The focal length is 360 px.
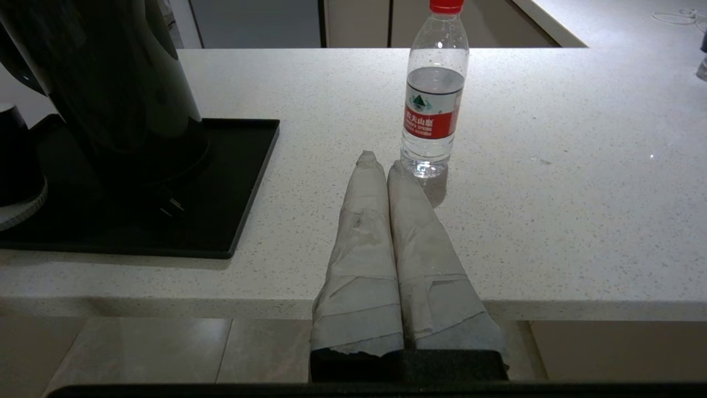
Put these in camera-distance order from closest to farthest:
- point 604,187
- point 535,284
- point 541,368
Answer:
1. point 535,284
2. point 604,187
3. point 541,368

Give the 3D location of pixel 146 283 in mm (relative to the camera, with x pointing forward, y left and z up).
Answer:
(347, 205, -82)

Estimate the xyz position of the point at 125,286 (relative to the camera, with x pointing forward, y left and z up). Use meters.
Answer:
(0.345, 0.225, -0.084)

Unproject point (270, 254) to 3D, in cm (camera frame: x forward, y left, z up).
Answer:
(37.0, 8.7, -5.6)

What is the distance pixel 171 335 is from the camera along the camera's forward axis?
118.4cm

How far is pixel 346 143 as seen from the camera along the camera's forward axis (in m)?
0.49

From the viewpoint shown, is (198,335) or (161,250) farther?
(198,335)

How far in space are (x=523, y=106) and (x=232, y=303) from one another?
20.04 inches

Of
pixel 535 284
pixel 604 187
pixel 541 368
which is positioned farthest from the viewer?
pixel 541 368

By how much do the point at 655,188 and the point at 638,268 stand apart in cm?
14.1

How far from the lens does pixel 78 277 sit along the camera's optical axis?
351mm

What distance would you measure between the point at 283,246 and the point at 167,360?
3.375ft

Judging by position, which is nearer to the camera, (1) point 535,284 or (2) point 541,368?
(1) point 535,284

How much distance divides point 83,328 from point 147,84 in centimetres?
124.7

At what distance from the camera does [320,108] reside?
560 mm

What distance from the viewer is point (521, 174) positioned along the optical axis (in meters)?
0.45

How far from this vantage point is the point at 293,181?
44.5 cm

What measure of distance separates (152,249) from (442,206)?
12.47 inches

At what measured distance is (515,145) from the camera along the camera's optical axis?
48.7cm

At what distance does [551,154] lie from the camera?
0.47m

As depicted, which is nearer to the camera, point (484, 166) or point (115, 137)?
point (115, 137)

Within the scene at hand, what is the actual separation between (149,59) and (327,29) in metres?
1.48

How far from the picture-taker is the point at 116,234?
0.38 meters
